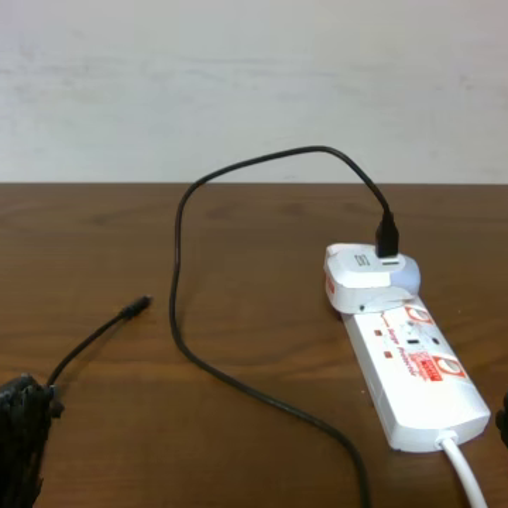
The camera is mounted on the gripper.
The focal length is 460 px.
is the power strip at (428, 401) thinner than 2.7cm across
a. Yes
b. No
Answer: b. No
